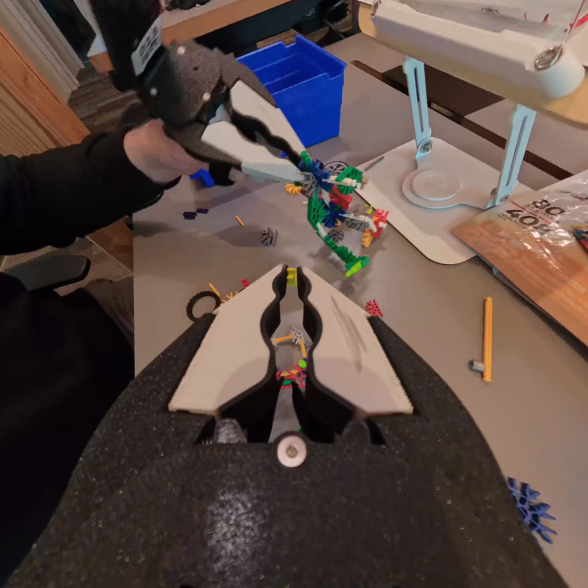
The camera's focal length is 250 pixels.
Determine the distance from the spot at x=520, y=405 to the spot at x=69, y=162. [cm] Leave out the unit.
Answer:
53
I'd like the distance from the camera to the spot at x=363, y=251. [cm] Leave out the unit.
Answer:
32
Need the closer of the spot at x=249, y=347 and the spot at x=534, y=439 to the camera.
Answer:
spot at x=249, y=347
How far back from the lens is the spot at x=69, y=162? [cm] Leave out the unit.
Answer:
29
